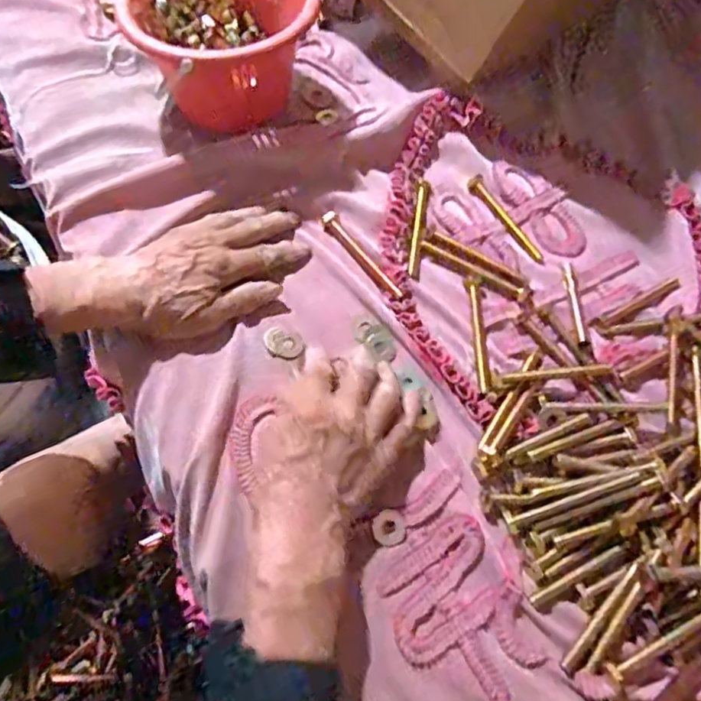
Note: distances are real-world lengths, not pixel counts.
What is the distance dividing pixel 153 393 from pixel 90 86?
33.9 cm

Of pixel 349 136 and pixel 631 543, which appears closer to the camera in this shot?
pixel 631 543

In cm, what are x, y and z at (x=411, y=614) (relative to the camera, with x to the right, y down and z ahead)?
(4.2, 18.2, 44.0)

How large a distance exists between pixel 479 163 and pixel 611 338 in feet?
0.692

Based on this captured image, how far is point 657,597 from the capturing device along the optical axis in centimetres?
44.7

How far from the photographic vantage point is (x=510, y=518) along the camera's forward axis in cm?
46.9

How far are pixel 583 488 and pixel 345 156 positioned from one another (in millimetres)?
354

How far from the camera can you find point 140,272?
46.0 centimetres

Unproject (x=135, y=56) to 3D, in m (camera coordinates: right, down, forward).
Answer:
(-0.225, -0.308, 0.590)

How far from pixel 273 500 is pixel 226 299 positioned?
0.171 meters

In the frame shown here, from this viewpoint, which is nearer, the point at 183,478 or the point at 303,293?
the point at 183,478

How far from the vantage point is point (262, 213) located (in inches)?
20.95

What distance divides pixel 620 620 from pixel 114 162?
0.557 meters

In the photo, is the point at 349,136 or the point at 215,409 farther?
the point at 349,136

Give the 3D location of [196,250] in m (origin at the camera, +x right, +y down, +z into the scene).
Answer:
(-0.127, -0.084, 0.482)

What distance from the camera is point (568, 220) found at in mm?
580

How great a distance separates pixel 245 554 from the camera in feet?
1.455

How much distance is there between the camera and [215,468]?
46.4 centimetres

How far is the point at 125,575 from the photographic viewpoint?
76.7cm

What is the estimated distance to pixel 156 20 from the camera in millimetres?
542

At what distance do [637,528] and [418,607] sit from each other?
17.6cm
